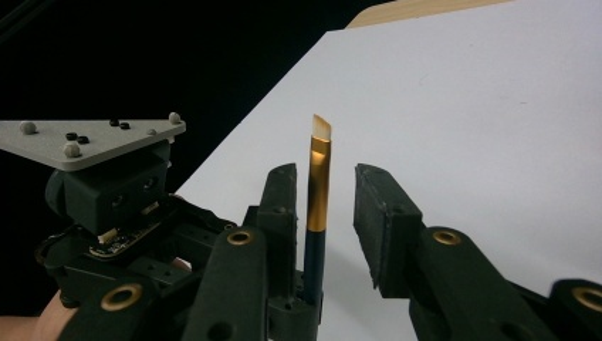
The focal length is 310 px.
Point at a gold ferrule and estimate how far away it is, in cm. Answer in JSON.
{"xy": [320, 145], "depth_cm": 10.1}
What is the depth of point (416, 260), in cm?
6.9
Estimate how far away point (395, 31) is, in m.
0.435
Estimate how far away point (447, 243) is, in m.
0.068
